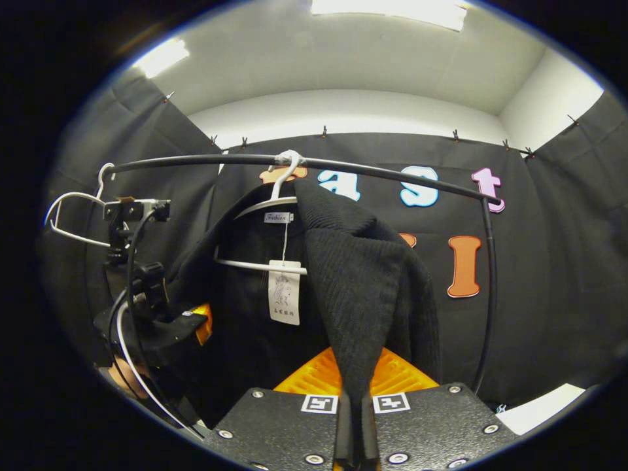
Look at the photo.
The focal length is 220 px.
<question>Which is the far one, pixel (367, 358) or pixel (293, 228)?</question>
<answer>Pixel (293, 228).</answer>
<question>Which is the far one, pixel (181, 244) or pixel (222, 120)?</question>
<answer>Pixel (222, 120).</answer>
<question>Which is the far one, pixel (258, 131) or pixel (375, 152)?</question>
<answer>Pixel (258, 131).</answer>
